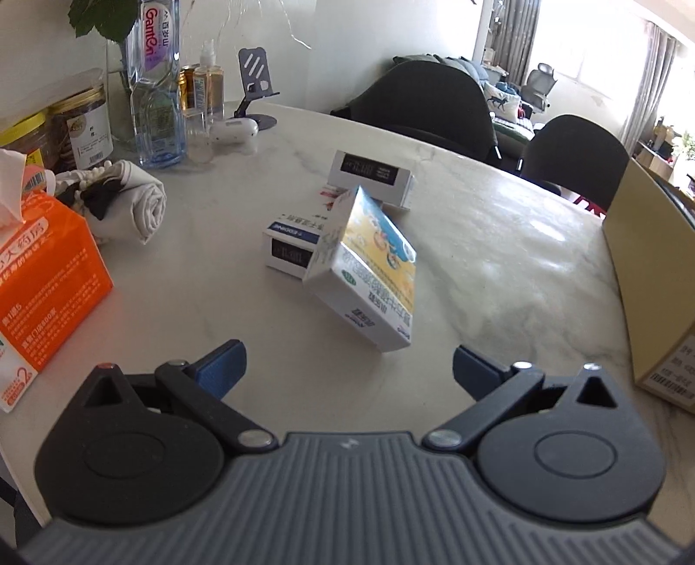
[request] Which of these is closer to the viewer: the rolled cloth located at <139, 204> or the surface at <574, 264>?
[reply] The rolled cloth located at <139, 204>
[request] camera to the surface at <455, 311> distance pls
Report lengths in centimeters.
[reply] 22.1 cm
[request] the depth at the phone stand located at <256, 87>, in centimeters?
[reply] 41.0 cm
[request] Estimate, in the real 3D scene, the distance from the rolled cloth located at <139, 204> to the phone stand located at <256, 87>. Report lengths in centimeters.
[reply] 30.6 cm
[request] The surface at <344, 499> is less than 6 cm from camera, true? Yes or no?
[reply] Yes
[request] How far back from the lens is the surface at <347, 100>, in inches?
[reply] 39.5 in
